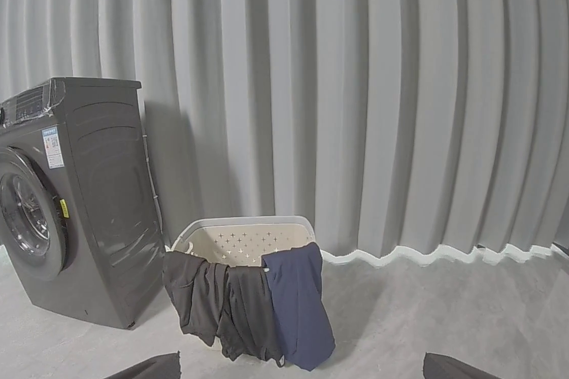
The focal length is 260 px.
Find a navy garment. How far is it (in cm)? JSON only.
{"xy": [303, 331], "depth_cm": 63.6}
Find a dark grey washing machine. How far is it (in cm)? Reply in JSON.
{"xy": [60, 152], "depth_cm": 54.8}
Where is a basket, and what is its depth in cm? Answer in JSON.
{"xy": [236, 241], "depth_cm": 87.6}
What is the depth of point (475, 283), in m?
1.024
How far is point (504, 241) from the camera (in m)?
1.138
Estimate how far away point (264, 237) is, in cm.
87.4
